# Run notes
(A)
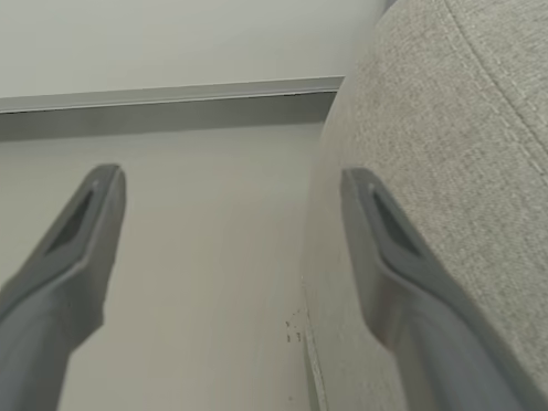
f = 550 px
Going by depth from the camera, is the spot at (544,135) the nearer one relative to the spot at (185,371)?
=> yes
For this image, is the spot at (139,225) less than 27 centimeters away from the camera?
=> no
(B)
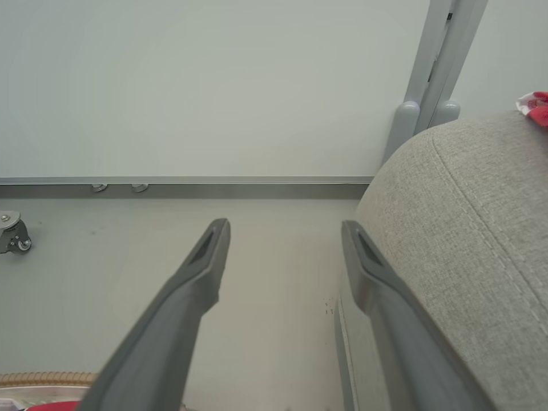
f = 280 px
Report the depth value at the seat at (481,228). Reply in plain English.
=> The camera is separated from the seat at (481,228) by 15.0 centimeters.
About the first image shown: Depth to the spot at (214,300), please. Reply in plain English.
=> By my estimate, the spot at (214,300) is 51.6 centimeters from the camera.
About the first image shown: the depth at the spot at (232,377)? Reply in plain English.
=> The scene depth at the spot at (232,377) is 46.7 centimeters.
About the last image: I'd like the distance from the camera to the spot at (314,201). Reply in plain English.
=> Measured from the camera, the spot at (314,201) is 67.5 centimeters away.
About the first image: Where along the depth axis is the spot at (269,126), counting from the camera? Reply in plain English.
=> The distance between the lens and the spot at (269,126) is 68.1 centimeters.
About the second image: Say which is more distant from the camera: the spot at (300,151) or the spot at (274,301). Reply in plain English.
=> Of the spot at (300,151) and the spot at (274,301), the one farther from the camera is the spot at (300,151).
